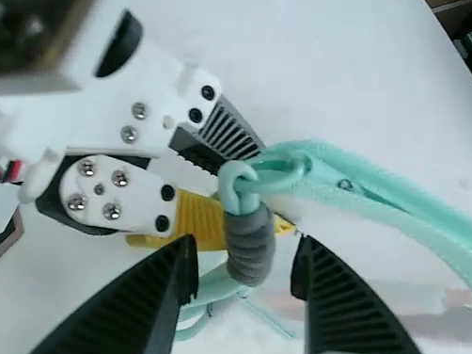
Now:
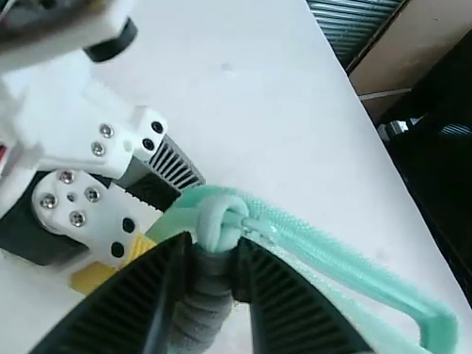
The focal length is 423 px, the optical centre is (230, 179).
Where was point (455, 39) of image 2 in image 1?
out of view
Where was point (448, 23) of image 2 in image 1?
out of view
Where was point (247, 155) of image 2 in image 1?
[308, 91]
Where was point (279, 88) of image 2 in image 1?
[339, 10]
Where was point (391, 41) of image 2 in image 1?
out of view
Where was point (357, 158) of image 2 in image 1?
[433, 81]
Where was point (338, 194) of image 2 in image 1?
[413, 123]
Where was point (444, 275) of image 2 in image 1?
out of view
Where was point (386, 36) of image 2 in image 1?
out of view
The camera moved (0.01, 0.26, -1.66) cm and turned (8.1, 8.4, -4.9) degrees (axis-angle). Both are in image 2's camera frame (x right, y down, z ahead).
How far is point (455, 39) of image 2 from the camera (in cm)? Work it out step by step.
Same point in image 1: out of view, so can't triangulate
Estimated depth ≈ 136.8 cm
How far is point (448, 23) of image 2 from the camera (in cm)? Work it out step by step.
Same point in image 1: out of view, so can't triangulate
Estimated depth ≈ 124.1 cm
